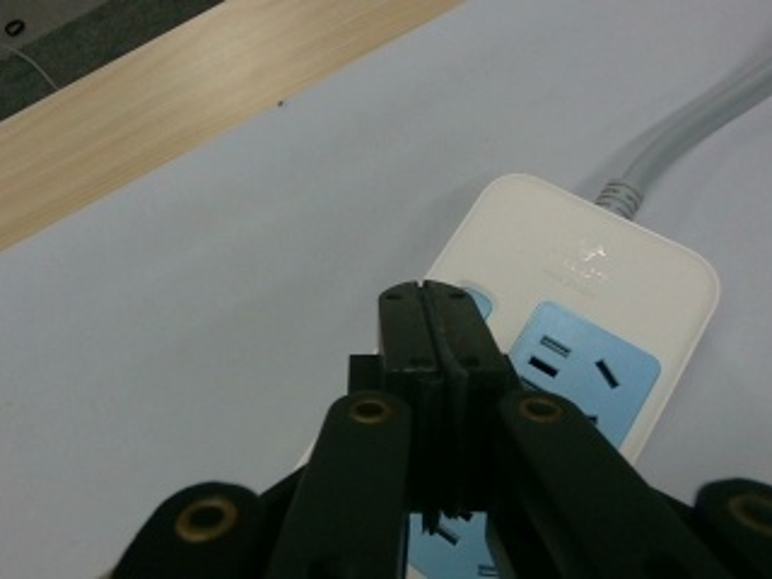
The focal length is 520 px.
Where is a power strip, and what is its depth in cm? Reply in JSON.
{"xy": [597, 295], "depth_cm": 14.1}
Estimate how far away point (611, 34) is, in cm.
20.8
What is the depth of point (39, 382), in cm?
19.2
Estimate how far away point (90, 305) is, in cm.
20.0
